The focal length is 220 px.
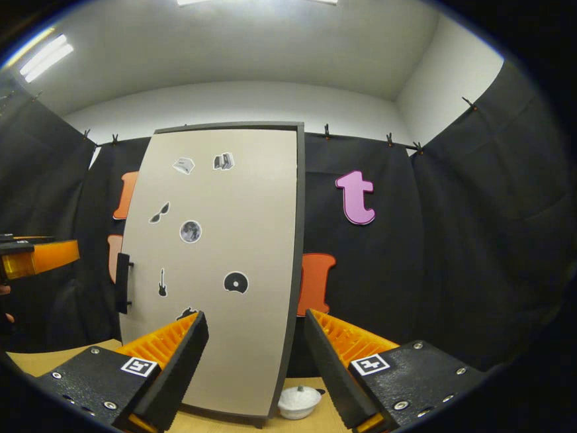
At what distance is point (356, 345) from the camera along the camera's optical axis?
0.307 feet

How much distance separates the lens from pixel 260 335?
32.6 centimetres

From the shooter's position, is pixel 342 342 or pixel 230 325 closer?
pixel 342 342

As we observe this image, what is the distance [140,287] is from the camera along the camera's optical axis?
0.344 meters

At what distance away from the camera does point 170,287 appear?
35.2cm

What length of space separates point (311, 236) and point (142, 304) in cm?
74.3

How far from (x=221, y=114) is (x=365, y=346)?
186.6 centimetres

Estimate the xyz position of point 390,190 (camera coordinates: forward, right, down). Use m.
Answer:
(1.099, 0.581, -0.164)

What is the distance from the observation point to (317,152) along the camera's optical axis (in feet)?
3.644

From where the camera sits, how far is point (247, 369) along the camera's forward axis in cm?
29.8

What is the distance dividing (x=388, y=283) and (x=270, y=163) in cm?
87.1

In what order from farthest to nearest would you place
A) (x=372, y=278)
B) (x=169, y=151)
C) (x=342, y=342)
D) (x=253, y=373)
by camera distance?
1. (x=372, y=278)
2. (x=169, y=151)
3. (x=253, y=373)
4. (x=342, y=342)

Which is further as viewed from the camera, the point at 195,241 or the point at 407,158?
the point at 407,158

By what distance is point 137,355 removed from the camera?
6.4cm

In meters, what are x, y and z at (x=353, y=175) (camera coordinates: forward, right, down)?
(1.090, 0.357, -0.249)

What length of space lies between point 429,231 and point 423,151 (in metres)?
0.652

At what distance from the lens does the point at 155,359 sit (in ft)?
0.220
